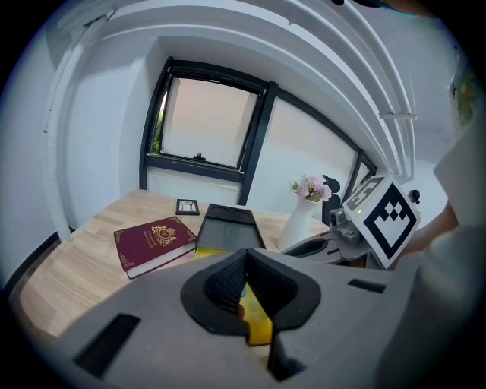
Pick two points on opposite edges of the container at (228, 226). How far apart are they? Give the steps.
Real size ≈ 21.2 cm
Edge pixels: (201, 224), (260, 233)
Size in the image = sqrt((260 - 201)^2 + (233 - 224)^2) = 60 px
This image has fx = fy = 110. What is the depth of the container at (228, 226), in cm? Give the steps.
Distance from the camera = focal length * real size / size in the image = 110 * 21.2 / 60 = 38.9 cm
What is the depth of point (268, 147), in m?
1.03
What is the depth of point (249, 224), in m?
0.45
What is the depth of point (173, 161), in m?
0.84
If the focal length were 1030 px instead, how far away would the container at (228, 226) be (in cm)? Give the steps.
Distance from the camera = focal length * real size / size in the image = 1030 * 21.2 / 60 = 363.9 cm
